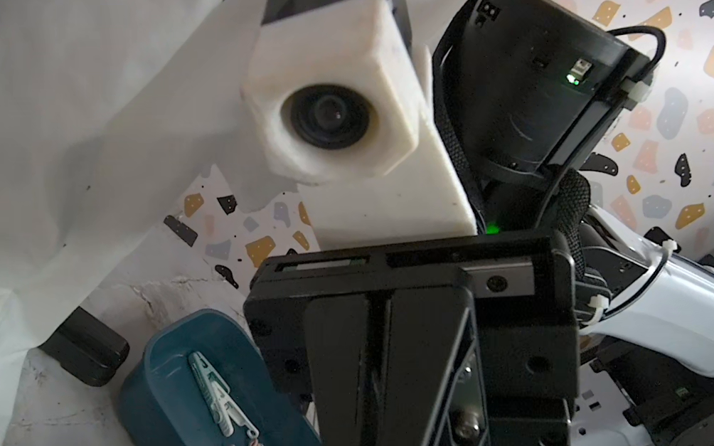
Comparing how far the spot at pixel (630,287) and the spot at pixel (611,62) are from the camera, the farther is the spot at pixel (630,287).
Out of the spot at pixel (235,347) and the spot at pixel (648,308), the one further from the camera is the spot at pixel (235,347).
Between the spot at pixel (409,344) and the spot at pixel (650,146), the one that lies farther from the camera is the spot at pixel (650,146).
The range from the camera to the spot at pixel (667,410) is 42.0 centimetres.
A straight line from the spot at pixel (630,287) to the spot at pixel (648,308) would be 4.0 centimetres long.
